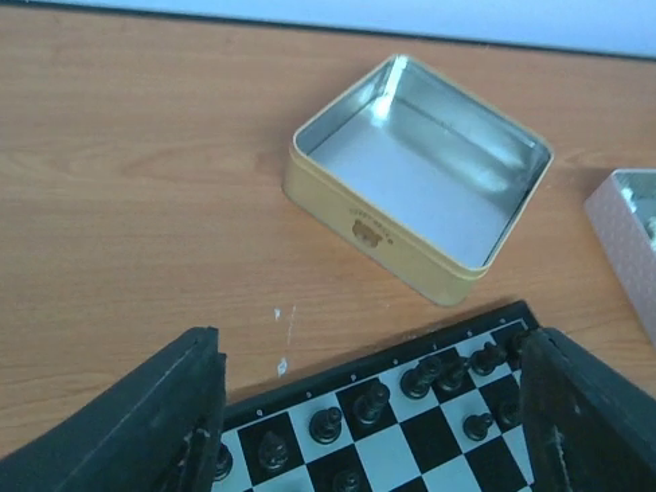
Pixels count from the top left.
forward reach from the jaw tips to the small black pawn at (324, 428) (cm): 15
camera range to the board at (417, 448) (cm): 32
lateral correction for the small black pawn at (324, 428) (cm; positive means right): -3
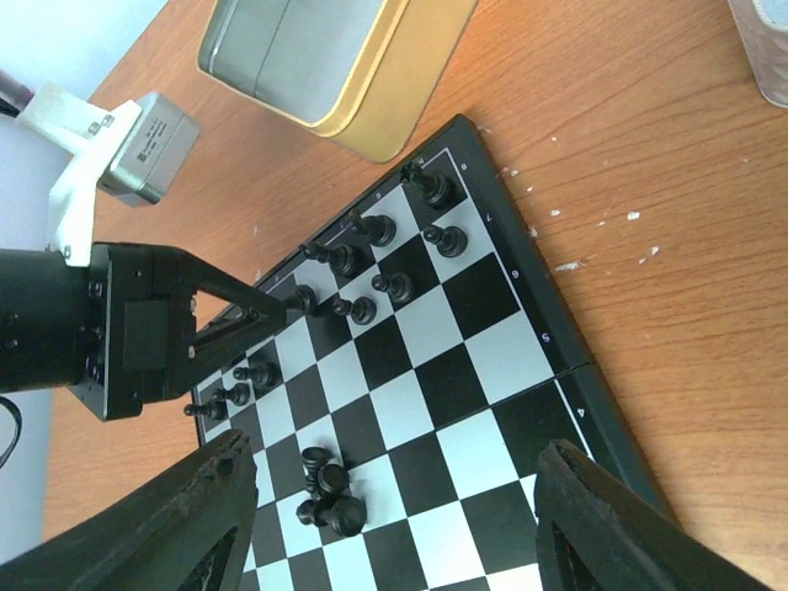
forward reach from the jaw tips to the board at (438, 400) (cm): 11
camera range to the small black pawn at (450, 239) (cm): 23
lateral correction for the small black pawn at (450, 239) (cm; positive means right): 2
